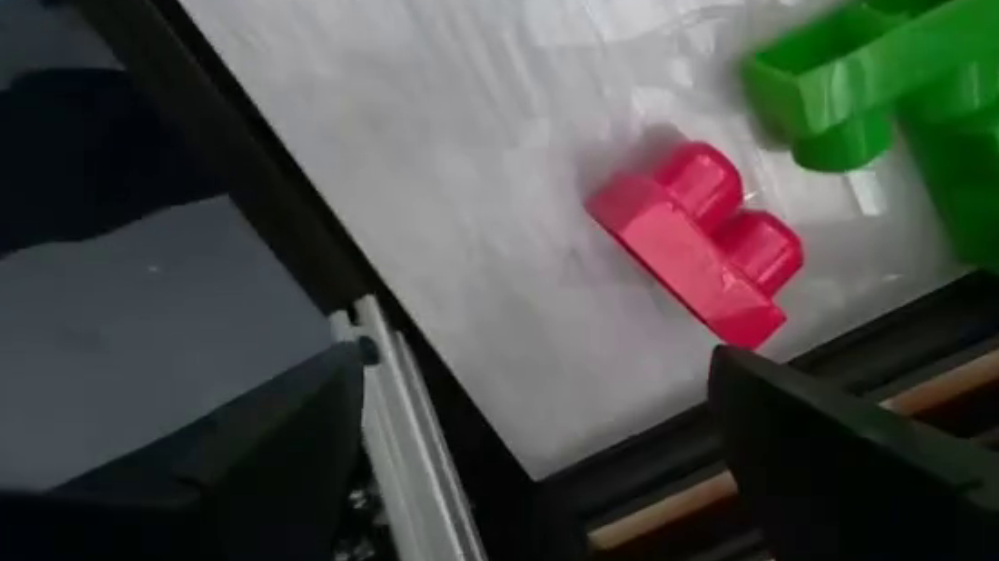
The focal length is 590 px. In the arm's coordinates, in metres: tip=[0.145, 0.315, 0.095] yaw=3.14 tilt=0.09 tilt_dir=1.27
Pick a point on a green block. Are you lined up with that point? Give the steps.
Green block: pixel (992, 158)
Spot straight below the gripper: (525, 200)
Offset right in the image ~ 0.138 m
Offset up in the image ~ 0.020 m
Image right, in the arm's axes = (cos(yaw), sin(yaw)) = (cos(3.14), sin(3.14)) = (-1.000, 0.002)
Image up, in the arm's axes = (-sin(yaw), cos(yaw)) = (-0.002, -1.000)
Move = offset right * image right + offset up * image up = 0.138 * (-1.000, 0.002) + 0.020 * (-0.002, -1.000) = (-0.138, -0.020) m
Goal = tip + move = (0.145, 0.315) + (-0.138, -0.020) = (0.007, 0.295) m
Length of the move = sqrt((-0.138)**2 + (-0.020)**2) = 0.139 m
Lined up (within 0.02 m)? 0.139 >= 0.02, so no
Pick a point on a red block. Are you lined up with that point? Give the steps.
Red block: pixel (718, 251)
Spot straight below the gripper: (525, 200)
Offset right in the image ~ 0.060 m
Offset up in the image ~ -0.009 m
Image right, in the arm's axes = (cos(yaw), sin(yaw)) = (cos(3.14), sin(3.14)) = (-1.000, 0.002)
Image up, in the arm's axes = (-sin(yaw), cos(yaw)) = (-0.002, -1.000)
Move = offset right * image right + offset up * image up = 0.060 * (-1.000, 0.002) + (-0.009) * (-0.002, -1.000) = (-0.060, 0.009) m
Goal = tip + move = (0.145, 0.315) + (-0.060, 0.009) = (0.085, 0.324) m
Length of the move = sqrt((-0.060)**2 + 0.009**2) = 0.061 m
Lined up (within 0.02 m)? 0.061 >= 0.02, so no
